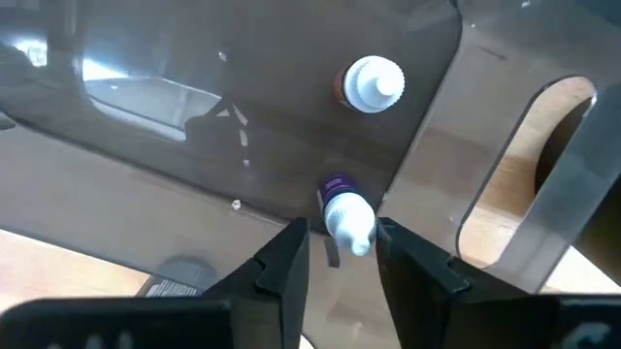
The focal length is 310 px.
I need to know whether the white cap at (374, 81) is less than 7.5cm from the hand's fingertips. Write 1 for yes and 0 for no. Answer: 1
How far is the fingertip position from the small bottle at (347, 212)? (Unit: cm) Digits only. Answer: 0.7
